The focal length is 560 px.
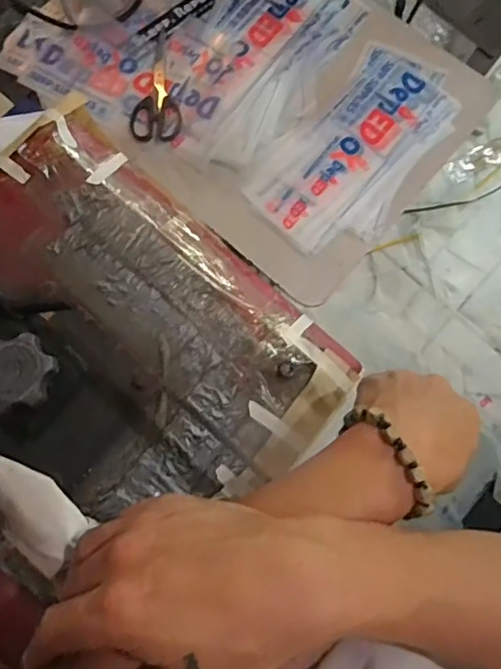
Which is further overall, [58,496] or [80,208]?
[80,208]

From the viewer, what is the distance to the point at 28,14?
67.8 cm

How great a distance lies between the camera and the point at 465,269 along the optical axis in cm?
145.7

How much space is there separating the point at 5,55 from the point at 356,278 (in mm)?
969

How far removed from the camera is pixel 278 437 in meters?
0.477

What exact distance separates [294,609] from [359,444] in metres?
0.104

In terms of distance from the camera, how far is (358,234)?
67.4 cm

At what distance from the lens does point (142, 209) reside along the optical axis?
0.488m

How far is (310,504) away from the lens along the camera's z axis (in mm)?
325

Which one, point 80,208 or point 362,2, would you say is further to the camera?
point 362,2

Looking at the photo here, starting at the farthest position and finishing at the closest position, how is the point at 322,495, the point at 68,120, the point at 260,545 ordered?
the point at 68,120 → the point at 322,495 → the point at 260,545

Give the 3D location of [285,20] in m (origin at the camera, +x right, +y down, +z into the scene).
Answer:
(0.047, -0.409, 0.692)

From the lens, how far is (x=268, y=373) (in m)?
0.480

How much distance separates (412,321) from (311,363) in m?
1.007

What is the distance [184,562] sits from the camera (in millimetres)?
267

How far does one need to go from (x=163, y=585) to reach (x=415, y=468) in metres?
0.150

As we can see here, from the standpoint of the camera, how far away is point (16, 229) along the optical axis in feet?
1.490

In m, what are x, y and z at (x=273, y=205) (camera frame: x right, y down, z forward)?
(0.028, -0.158, 0.671)

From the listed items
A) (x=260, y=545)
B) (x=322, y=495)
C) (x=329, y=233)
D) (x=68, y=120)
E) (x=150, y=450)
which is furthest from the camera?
(x=329, y=233)

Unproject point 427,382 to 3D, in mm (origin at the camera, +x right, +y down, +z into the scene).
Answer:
(120, 31, 393)

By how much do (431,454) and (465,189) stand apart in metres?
1.334

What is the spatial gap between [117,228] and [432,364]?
1.074 metres
